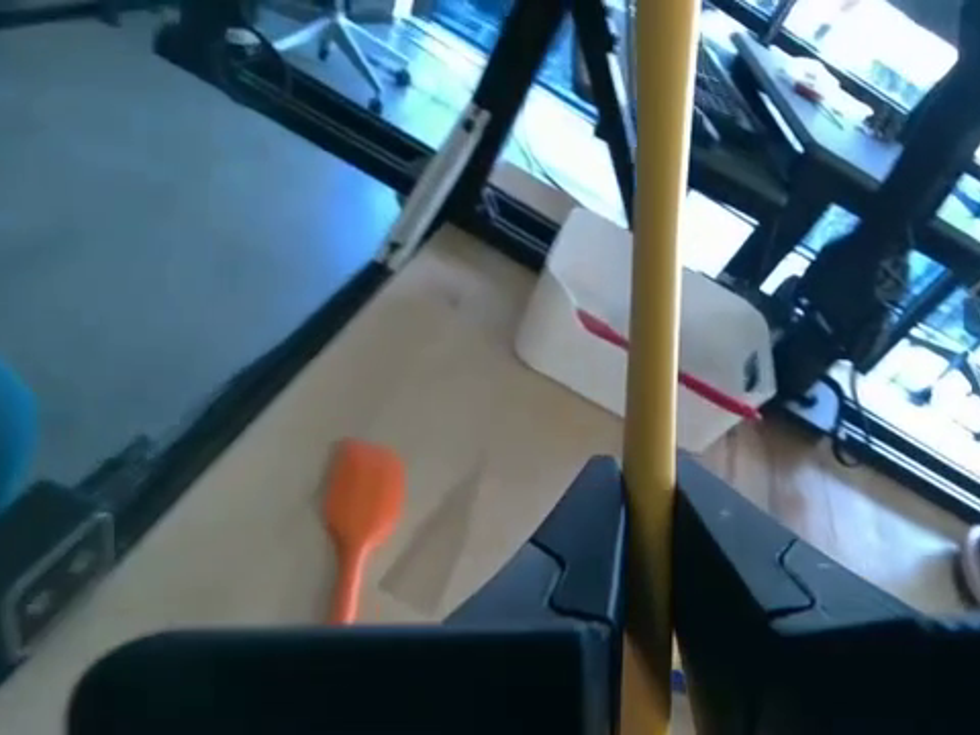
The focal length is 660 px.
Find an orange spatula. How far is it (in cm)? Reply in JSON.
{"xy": [360, 509], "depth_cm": 34.5}
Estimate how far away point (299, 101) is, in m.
0.589
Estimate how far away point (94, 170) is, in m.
1.565
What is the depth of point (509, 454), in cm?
43.5
